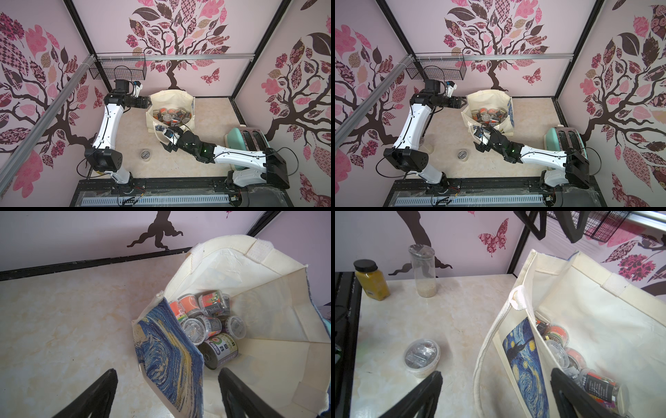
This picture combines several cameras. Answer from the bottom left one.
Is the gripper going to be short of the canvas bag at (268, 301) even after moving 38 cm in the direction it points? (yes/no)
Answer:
no
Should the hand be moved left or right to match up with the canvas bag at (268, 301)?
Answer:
right
